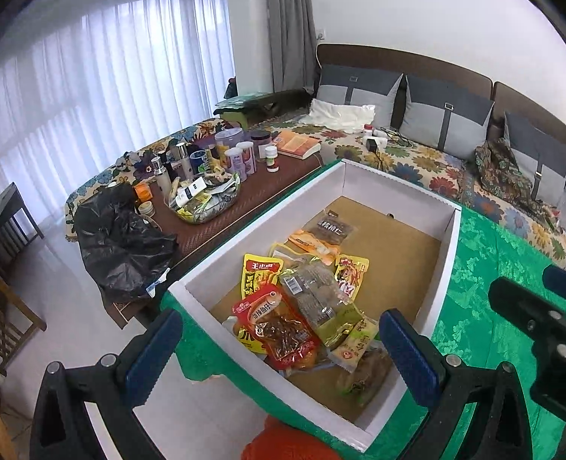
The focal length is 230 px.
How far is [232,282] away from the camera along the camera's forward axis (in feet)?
1.299

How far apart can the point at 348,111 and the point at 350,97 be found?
0.107 m

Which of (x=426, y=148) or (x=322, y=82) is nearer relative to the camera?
(x=426, y=148)

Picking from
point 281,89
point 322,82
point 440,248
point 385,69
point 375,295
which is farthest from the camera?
point 281,89

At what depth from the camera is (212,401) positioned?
2.676 feet

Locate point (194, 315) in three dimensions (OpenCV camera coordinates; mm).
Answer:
(-112, 106, 263)

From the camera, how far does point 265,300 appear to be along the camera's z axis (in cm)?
33.3

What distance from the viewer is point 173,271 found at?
0.563m

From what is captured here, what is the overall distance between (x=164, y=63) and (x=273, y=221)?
2.797 metres

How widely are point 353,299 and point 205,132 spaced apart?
121.4 centimetres

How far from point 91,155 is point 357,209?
2.704m

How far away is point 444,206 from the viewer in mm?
422

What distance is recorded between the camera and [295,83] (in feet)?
5.190

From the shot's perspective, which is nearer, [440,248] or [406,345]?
[406,345]

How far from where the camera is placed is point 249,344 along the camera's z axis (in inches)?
12.25

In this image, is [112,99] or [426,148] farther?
[112,99]

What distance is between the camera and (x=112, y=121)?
1823 mm

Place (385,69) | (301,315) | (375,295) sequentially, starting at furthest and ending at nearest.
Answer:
(385,69), (375,295), (301,315)

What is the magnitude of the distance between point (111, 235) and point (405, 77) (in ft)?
5.549

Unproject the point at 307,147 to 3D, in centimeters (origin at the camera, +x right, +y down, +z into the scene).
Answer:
(10.7, -36.3, 98.0)

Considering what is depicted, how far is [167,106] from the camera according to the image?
7.436ft

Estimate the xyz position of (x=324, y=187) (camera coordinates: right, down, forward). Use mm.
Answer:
(96, -97, 521)

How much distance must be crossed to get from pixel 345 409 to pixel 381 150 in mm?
1094
